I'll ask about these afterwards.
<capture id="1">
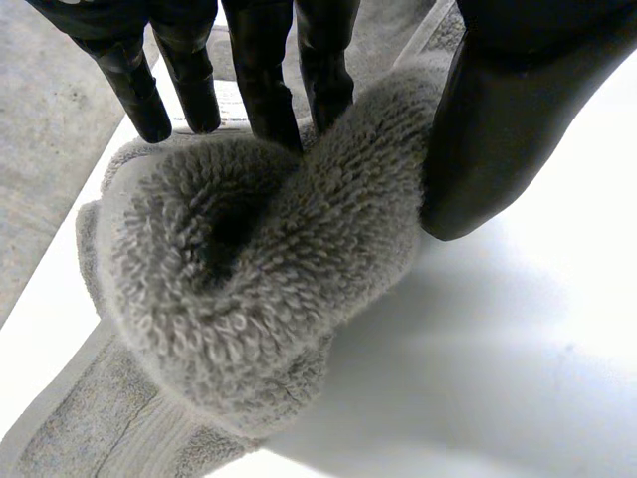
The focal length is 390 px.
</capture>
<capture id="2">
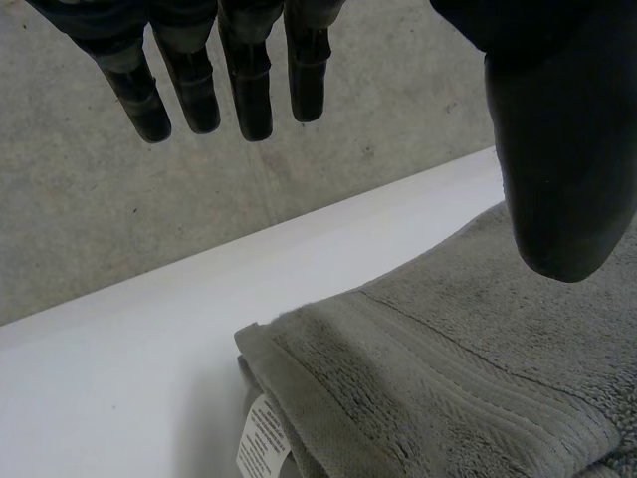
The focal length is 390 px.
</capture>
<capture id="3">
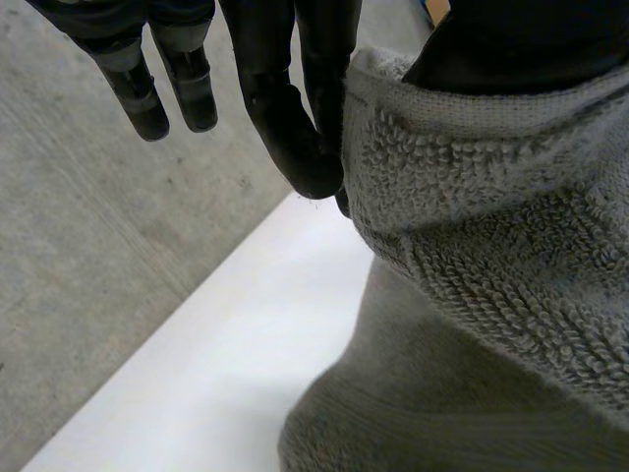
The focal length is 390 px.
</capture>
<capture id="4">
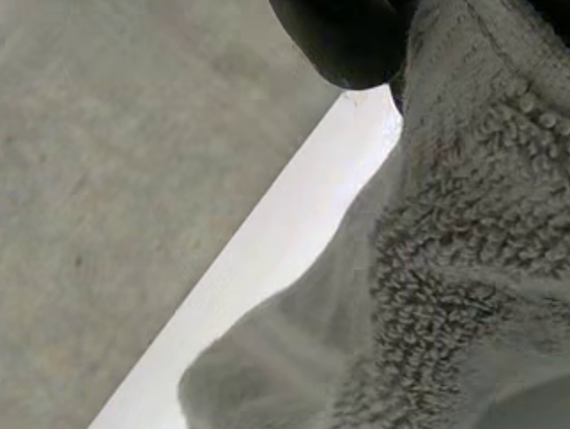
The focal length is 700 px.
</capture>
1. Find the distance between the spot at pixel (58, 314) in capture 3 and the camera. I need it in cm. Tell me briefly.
Looks like 47.4cm.
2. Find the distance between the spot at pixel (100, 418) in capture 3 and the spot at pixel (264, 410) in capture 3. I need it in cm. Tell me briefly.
About 26.2cm, straight-line.
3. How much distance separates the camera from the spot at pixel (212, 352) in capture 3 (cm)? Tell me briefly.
Maybe 38.2cm.
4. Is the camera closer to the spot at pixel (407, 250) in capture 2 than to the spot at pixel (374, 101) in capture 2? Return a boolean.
true
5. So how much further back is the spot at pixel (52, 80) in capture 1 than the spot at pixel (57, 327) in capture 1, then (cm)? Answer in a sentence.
It's 20.6cm deeper.
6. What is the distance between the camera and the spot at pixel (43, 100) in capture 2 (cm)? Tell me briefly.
54.4cm from the camera.
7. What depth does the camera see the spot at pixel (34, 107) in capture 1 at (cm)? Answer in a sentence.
It's roughly 58.9cm from the lens.
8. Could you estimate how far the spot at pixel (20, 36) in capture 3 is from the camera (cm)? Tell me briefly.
48.8cm from the camera.
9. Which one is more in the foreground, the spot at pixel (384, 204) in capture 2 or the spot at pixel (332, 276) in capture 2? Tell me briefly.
Should be the spot at pixel (332, 276) in capture 2.
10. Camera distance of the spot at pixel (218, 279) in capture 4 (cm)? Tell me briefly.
64.1cm, roughly.
